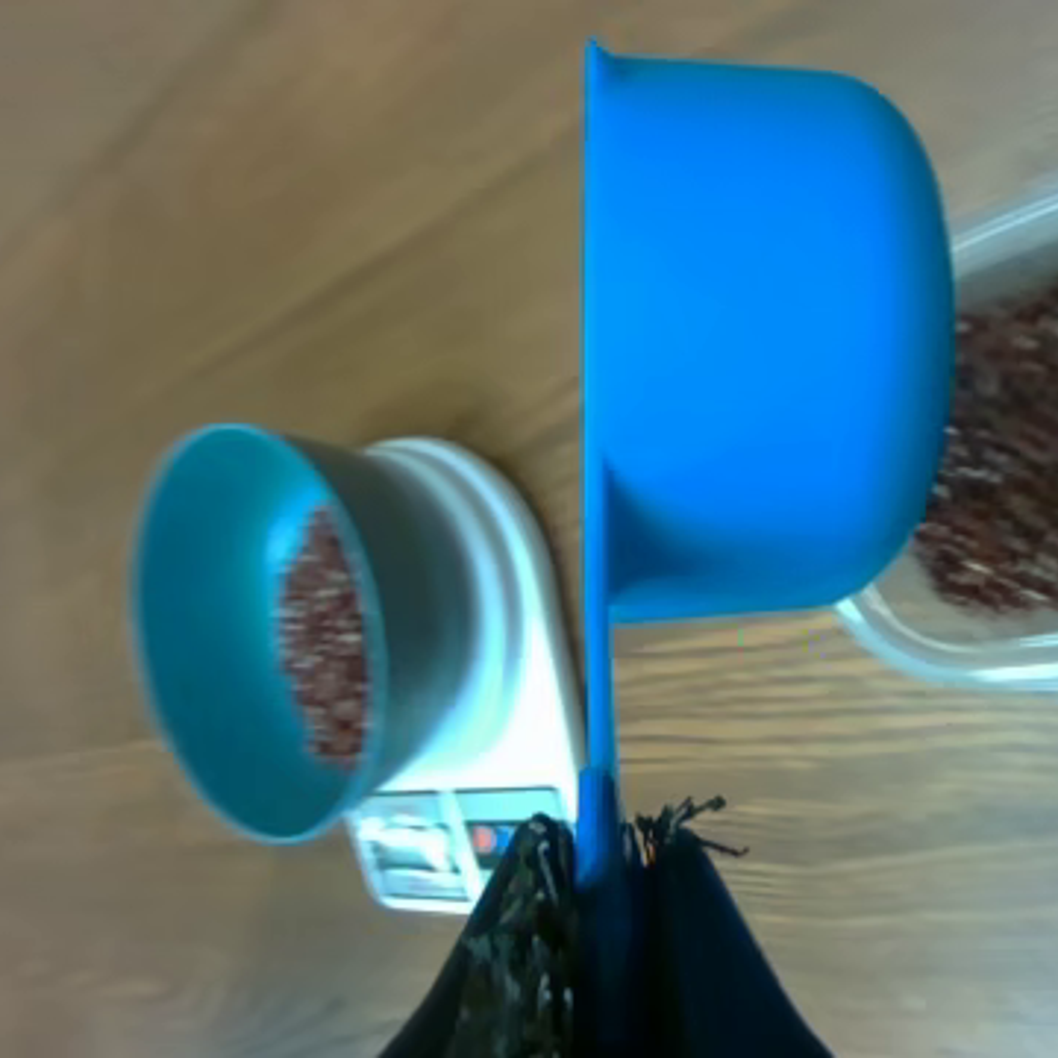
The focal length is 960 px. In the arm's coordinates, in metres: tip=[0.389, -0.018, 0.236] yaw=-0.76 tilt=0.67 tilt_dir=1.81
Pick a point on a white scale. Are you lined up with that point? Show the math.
White scale: pixel (489, 774)
Going straight down, the gripper lands at: (1048, 596)
Offset right in the picture: about -0.228 m
Offset up in the picture: about -0.102 m
Picture right, in the arm's axes = (cos(yaw), sin(yaw)) = (cos(-0.76), sin(-0.76)) = (0.725, -0.689)
Picture up, in the arm's axes = (-sin(yaw), cos(yaw)) = (0.689, 0.725)
Move = offset right * picture right + offset up * picture up = -0.228 * (0.725, -0.689) + (-0.102) * (0.689, 0.725) = (-0.236, 0.083) m
Goal = tip + move = (0.389, -0.018) + (-0.236, 0.083) = (0.153, 0.065) m
Distance to move = sqrt((-0.236)^2 + 0.083^2) = 0.250 m
Lined up (within 0.02 m)? 0.250 >= 0.02, so no
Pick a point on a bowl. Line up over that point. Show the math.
Bowl: pixel (242, 483)
Going straight down, the gripper lands at: (1048, 596)
Offset right in the picture: about -0.328 m
Offset up in the picture: about 0.024 m
Picture right, in the arm's axes = (cos(yaw), sin(yaw)) = (cos(-0.76), sin(-0.76)) = (0.725, -0.689)
Picture up, in the arm's axes = (-sin(yaw), cos(yaw)) = (0.689, 0.725)
Move = offset right * picture right + offset up * picture up = -0.328 * (0.725, -0.689) + 0.024 * (0.689, 0.725) = (-0.221, 0.243) m
Goal = tip + move = (0.389, -0.018) + (-0.221, 0.243) = (0.168, 0.225) m
Distance to move = sqrt((-0.221)^2 + 0.243^2) = 0.328 m
Lined up already (within 0.02 m)? 0.328 >= 0.02, so no
